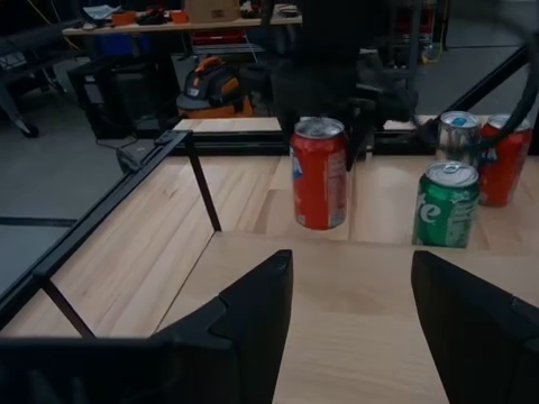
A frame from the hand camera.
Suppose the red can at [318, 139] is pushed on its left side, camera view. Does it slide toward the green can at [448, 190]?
yes
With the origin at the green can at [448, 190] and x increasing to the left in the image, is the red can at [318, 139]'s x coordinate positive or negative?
positive
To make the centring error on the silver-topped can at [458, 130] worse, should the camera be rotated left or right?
left
